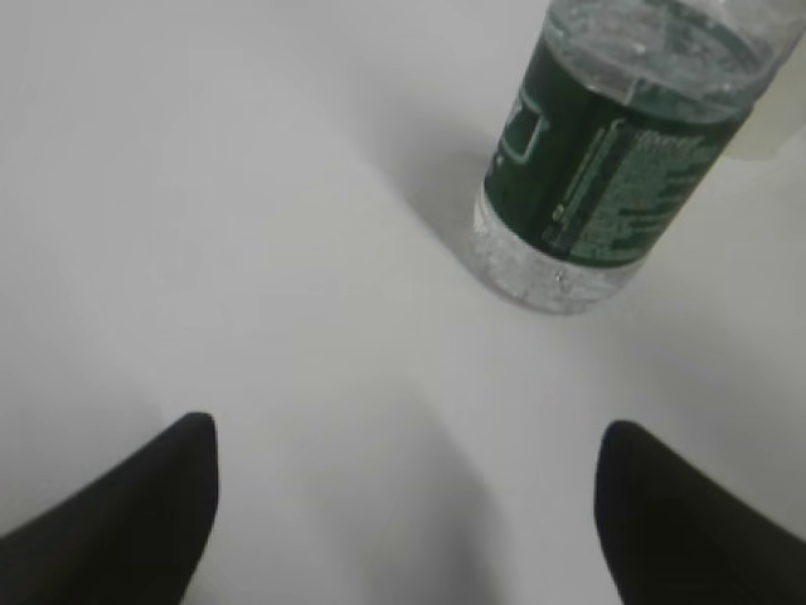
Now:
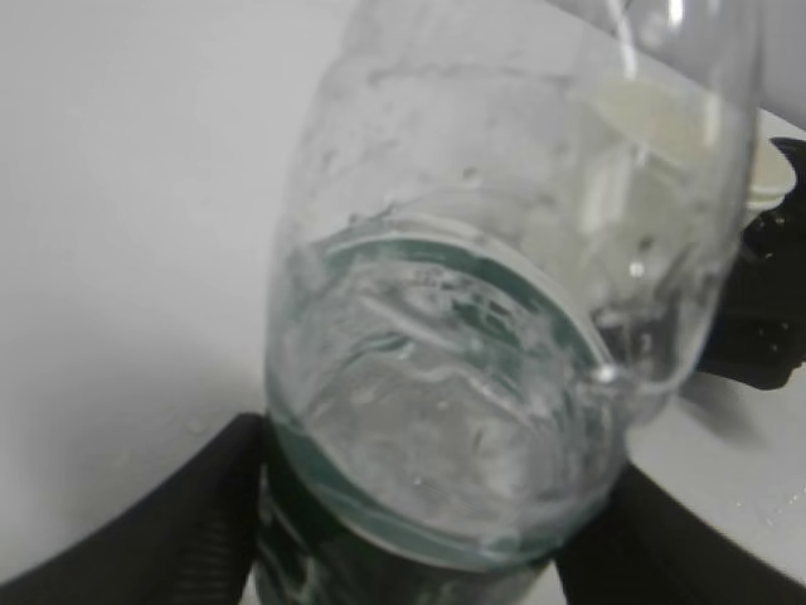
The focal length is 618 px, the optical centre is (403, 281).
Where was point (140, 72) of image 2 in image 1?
out of view
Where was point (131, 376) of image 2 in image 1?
[366, 97]
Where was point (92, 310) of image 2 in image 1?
[346, 61]
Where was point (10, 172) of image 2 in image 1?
out of view
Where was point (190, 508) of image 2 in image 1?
on the gripper
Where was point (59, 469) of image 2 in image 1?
[324, 129]
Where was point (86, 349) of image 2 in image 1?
[341, 79]
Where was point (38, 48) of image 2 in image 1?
out of view
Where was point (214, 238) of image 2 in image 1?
[427, 36]
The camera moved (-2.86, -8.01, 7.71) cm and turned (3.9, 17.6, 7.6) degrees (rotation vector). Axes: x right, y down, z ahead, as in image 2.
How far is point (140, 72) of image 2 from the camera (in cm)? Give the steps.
Same point in image 1: out of view, so can't triangulate
Depth ~ 30.1 cm
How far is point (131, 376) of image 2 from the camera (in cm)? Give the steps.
Same point in image 1: (366, 97)
Lens distortion: small
With the camera's turn undone = (366, 97) rotated by (-3.9, -17.6, -7.6) degrees = (145, 150)
Parallax in y = 150 - 376 = -226 px
Pixels from centre = 150 - 281 = -131 px
Depth = (focal length * move down - pixels from centre * move ahead) / parallax = (618 * (-8.01) - (-131) * 7.71) / (-226) = (-4950.18 - (-1010.01)) / (-226) = -3940.17 / (-226) = 17.4 cm
